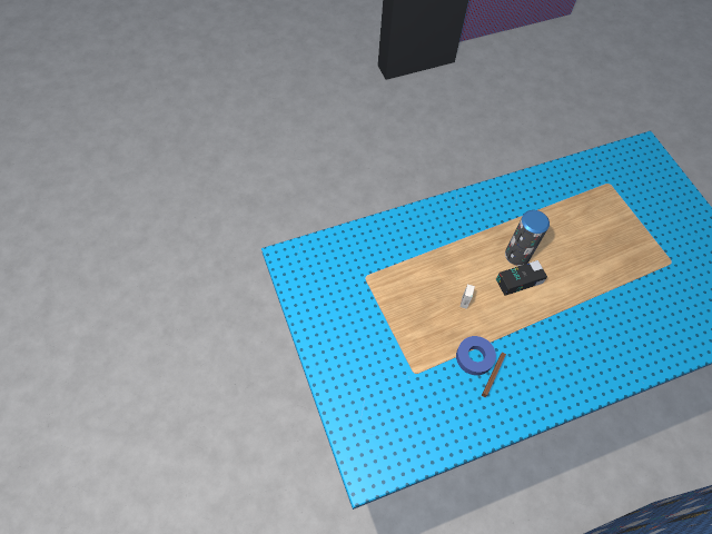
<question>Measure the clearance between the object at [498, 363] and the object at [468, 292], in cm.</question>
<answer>10.9 centimetres.</answer>
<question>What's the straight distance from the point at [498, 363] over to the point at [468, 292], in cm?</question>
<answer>14.3 centimetres.</answer>
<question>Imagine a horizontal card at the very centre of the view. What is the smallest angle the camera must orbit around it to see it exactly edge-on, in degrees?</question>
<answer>61 deg.</answer>
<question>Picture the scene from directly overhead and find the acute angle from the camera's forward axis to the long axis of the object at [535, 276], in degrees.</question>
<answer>67 deg.</answer>
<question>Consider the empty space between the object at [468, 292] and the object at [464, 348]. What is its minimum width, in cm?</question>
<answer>6.5 centimetres.</answer>
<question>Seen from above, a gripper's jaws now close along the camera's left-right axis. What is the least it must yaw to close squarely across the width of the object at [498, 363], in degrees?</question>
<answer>26 deg.</answer>
